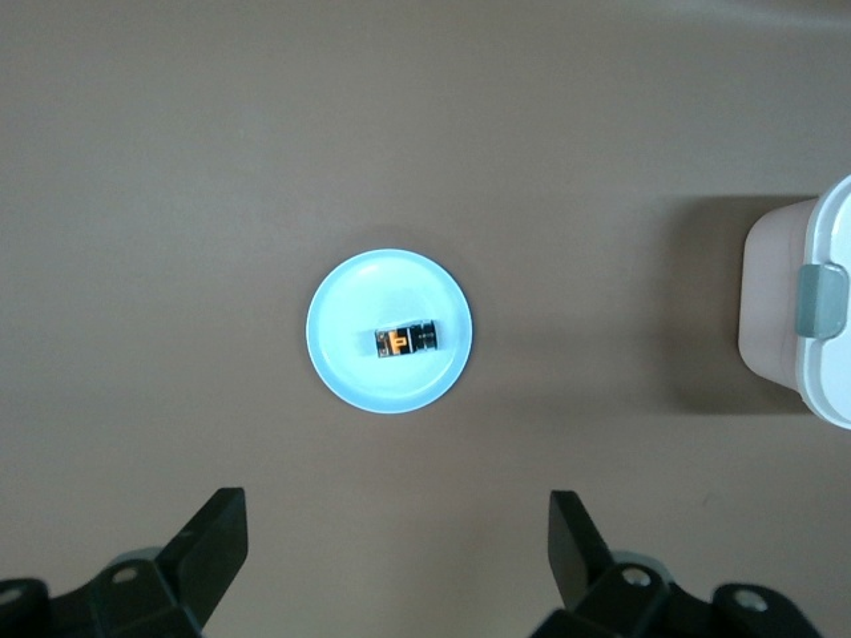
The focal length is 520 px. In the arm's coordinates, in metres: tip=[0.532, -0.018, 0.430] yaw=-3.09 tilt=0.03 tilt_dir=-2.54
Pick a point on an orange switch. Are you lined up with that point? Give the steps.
Orange switch: at (406, 340)
Where the gripper would land: (410, 355)
Error right in the image: about -0.005 m
Error up in the image: about 0.017 m
Image right, in the arm's axes = (cos(yaw), sin(yaw)) = (cos(-3.09), sin(-3.09)) = (-0.999, -0.052)
Image up, in the arm's axes = (-sin(yaw), cos(yaw)) = (0.052, -0.999)
Move = error right * image right + error up * image up = -0.005 * (-0.999, -0.052) + 0.017 * (0.052, -0.999) = (0.006, -0.017) m
Target = tip + move = (0.532, -0.018) + (0.006, -0.017) = (0.538, -0.035) m
Distance to move = sqrt(0.006^2 + (-0.017)^2) = 0.018 m
Lined up (within 0.02 m)? 0.018 < 0.02, so yes
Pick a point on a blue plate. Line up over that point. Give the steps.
Blue plate: at (349, 366)
Where the gripper would land: (410, 355)
Error right in the image: about -0.073 m
Error up in the image: about -0.014 m
Image right, in the arm's axes = (cos(yaw), sin(yaw)) = (cos(-3.09), sin(-3.09)) = (-0.999, -0.052)
Image up, in the arm's axes = (-sin(yaw), cos(yaw)) = (0.052, -0.999)
Move = error right * image right + error up * image up = -0.073 * (-0.999, -0.052) + (-0.014) * (0.052, -0.999) = (0.072, 0.018) m
Target = tip + move = (0.532, -0.018) + (0.072, 0.018) = (0.604, 0.000) m
Distance to move = sqrt(0.072^2 + 0.018^2) = 0.074 m
Lined up already (within 0.02 m)? 0.074 >= 0.02, so no
